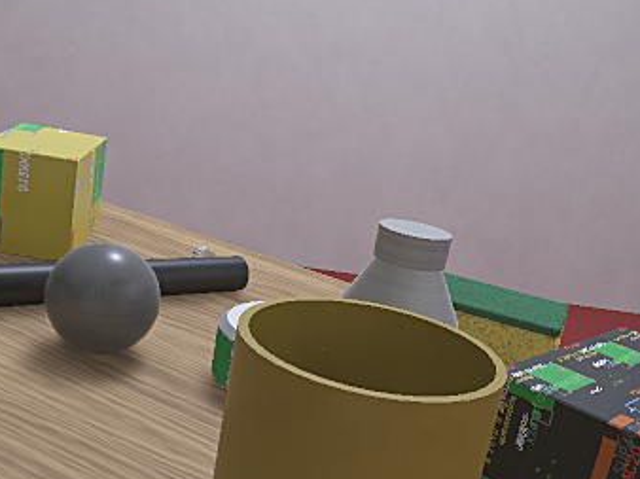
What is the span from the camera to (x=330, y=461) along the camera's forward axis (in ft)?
0.679

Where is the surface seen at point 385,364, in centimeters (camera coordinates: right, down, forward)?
(2.1, 4.1, 27.7)

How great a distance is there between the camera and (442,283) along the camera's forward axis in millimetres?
340

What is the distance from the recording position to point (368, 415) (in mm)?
203

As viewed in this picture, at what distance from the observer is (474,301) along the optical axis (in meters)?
0.551

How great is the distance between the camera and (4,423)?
1.215ft

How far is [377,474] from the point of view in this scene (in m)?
0.207

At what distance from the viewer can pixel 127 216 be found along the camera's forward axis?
0.766 meters

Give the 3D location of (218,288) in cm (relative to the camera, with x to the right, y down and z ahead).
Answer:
(-6.9, 3.5, 58.8)

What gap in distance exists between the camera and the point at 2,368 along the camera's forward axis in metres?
0.423

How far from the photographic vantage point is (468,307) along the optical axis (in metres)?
0.542
